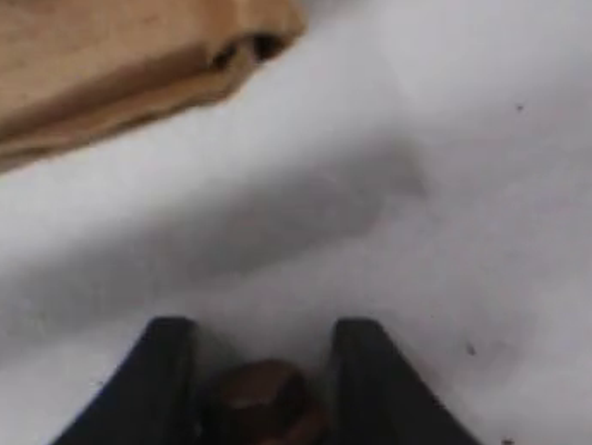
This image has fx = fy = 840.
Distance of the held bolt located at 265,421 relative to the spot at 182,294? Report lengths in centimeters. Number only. 2.2
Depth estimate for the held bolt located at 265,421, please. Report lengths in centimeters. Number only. 11.5
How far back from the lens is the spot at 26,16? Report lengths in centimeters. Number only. 11.6
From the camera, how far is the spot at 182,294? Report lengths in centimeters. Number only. 12.4
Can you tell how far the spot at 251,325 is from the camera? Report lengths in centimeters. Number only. 12.5
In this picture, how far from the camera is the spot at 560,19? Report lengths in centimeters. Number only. 11.6
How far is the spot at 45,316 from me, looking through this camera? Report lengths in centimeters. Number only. 12.6
